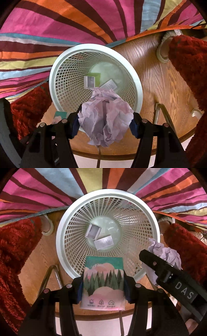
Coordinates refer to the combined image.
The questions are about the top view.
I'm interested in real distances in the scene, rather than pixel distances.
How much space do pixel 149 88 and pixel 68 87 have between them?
34.9cm

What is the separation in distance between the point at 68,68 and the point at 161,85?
400 mm

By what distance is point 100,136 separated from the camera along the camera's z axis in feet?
0.257

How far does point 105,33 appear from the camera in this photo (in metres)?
0.130

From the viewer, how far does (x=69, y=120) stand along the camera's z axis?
75 mm

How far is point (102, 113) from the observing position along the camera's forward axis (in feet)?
0.267

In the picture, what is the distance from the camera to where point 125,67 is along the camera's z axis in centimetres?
13.0

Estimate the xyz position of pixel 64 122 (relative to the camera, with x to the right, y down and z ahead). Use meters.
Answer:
(-0.043, 0.040, 0.069)

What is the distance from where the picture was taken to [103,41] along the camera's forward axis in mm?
174

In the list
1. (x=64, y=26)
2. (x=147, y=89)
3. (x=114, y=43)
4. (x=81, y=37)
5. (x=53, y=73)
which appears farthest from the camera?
(x=147, y=89)

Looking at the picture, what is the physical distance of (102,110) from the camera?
0.272 feet

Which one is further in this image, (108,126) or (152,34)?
(152,34)

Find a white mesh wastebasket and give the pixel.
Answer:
(137, 90)

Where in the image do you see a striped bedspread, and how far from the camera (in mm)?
[64, 26], 69 mm

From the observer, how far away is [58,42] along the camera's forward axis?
9.9 cm

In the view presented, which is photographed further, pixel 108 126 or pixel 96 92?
pixel 96 92

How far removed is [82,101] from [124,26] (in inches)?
10.12

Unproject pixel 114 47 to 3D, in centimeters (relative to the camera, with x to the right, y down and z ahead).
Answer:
(4.2, -16.2, 31.1)

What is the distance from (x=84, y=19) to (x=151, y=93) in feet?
1.288
